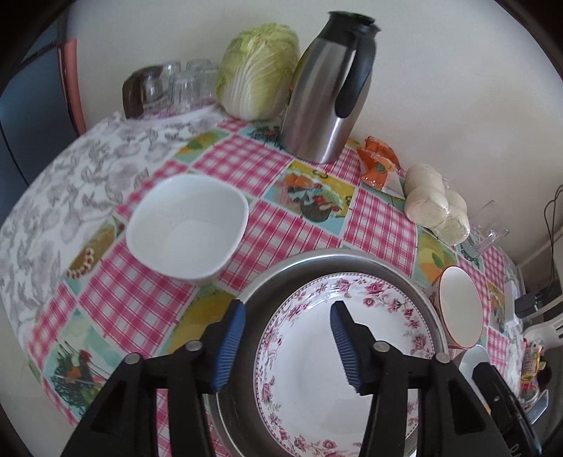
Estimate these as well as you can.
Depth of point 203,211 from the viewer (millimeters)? 235mm
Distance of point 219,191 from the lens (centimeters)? 21.1cm
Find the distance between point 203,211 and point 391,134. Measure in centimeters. 45.4cm
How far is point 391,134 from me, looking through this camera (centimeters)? 41.7cm
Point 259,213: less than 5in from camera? no
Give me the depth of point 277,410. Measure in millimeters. 131mm
